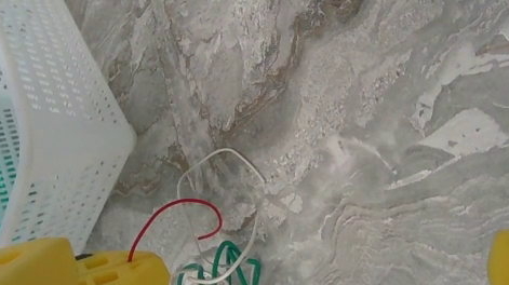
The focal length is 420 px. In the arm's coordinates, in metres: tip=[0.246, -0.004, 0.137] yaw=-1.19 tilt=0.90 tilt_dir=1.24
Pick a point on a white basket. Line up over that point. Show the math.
White basket: pixel (32, 138)
Where the gripper would land: (481, 192)
Error right in the picture ~ -0.239 m
Error up in the picture ~ 0.027 m
Picture right, in the arm's axes = (cos(yaw), sin(yaw)) = (cos(-1.19), sin(-1.19)) = (0.372, -0.928)
Picture up, in the arm's axes = (-sin(yaw), cos(yaw)) = (0.928, 0.372)
Move = error right * picture right + error up * picture up = -0.239 * (0.372, -0.928) + 0.027 * (0.928, 0.372) = (-0.064, 0.232) m
Goal = tip + move = (0.246, -0.004) + (-0.064, 0.232) = (0.182, 0.228) m
Distance to move = sqrt((-0.064)**2 + 0.232**2) = 0.241 m
Lined up to begin with (within 0.02 m)? 0.241 >= 0.02, so no
